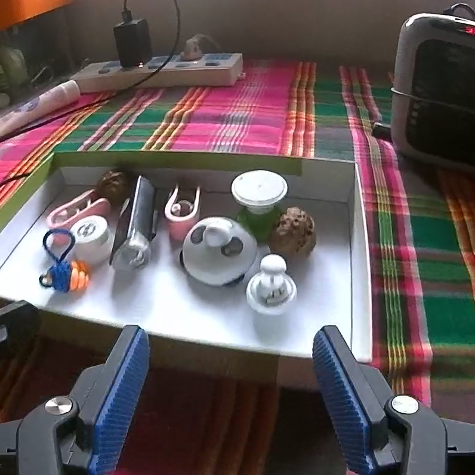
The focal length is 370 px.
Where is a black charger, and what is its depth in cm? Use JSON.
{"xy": [131, 43], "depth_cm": 45.6}
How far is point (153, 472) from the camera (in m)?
0.137
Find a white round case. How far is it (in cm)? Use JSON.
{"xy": [218, 253], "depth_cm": 20.5}
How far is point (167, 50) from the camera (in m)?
0.590
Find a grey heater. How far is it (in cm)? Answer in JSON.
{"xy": [460, 92], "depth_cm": 23.1}
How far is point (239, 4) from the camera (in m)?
0.514
